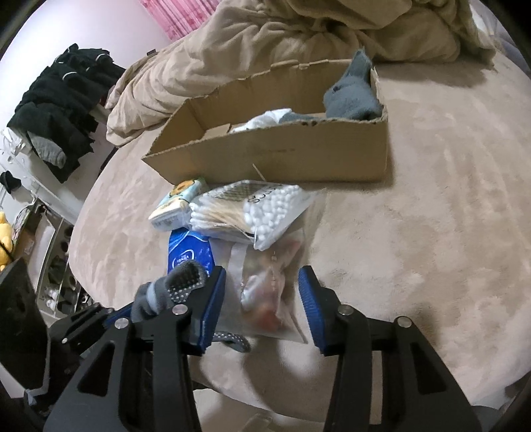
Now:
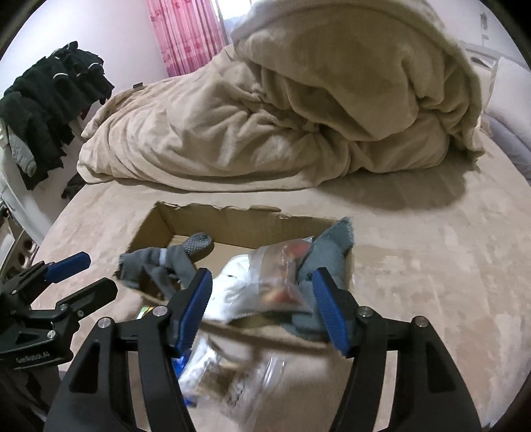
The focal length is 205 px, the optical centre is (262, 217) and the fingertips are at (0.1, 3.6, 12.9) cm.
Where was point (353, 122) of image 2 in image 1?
[352, 12]
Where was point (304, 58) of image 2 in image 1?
out of view
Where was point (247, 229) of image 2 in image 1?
[273, 93]
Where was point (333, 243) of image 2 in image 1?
[354, 76]
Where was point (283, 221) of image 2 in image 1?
[304, 72]
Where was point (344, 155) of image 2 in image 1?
[355, 42]
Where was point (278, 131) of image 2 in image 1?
[289, 34]
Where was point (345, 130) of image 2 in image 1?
[348, 21]
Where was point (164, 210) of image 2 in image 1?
[194, 104]
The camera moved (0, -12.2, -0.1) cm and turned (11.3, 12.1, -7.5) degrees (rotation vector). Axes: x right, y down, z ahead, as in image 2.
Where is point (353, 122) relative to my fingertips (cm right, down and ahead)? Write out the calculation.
Same point in image 1: (352, 12)
Lens distortion: too large to triangulate
Depth ≈ 26.6 cm
Right of the camera ≈ 14.0 cm
Down from the camera ≈ -14.6 cm
Offset = (right, down, depth) - fingertips = (14.0, -14.6, 26.6) - (0.1, 3.6, 12.9) = (13.9, -18.2, 13.7) cm
Between the fingers? no
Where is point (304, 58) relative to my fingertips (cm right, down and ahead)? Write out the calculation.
Same point in image 1: out of view, so can't triangulate
Depth ≈ 18.1 cm
Right of the camera ≈ 4.9 cm
Down from the camera ≈ -18.4 cm
Offset = (right, down, depth) - fingertips = (4.9, -18.4, 18.1) - (0.1, 3.6, 12.9) = (4.8, -22.0, 5.2) cm
Between the fingers? no
